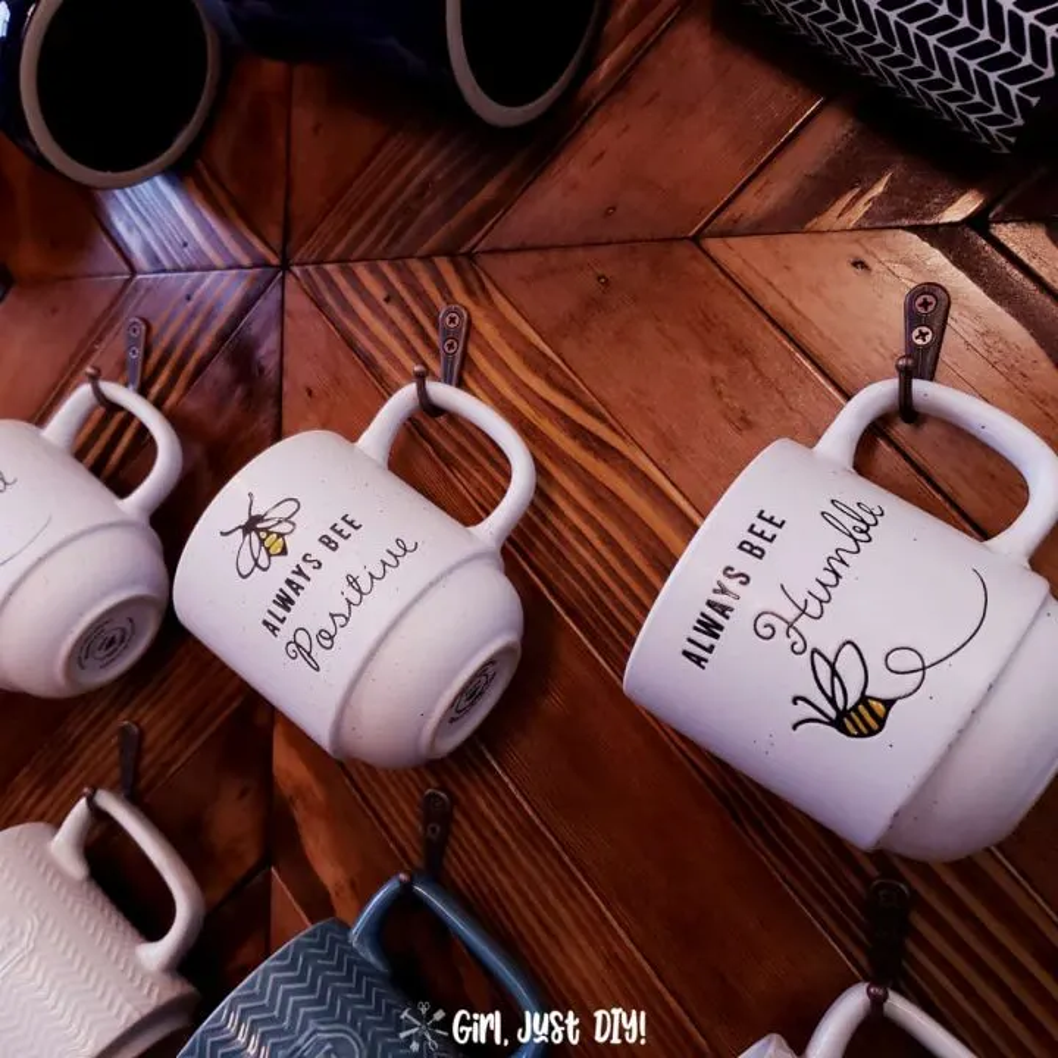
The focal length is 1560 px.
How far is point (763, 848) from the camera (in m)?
0.510
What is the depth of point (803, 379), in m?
0.504
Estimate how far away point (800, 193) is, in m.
0.507
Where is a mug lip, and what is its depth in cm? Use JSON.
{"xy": [694, 550], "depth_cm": 44.5}
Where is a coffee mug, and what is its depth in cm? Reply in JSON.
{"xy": [362, 589], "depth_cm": 48.1}
